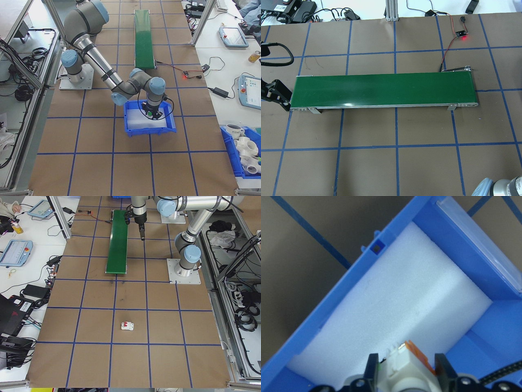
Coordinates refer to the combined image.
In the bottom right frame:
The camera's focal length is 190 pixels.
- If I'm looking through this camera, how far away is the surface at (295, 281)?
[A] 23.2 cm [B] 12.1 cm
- A
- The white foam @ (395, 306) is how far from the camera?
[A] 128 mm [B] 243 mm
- B
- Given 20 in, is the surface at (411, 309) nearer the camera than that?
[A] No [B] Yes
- B
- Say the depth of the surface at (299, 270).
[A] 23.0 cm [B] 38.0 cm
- A
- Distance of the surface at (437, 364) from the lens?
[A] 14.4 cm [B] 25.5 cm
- A
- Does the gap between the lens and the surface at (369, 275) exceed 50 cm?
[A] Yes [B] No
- B
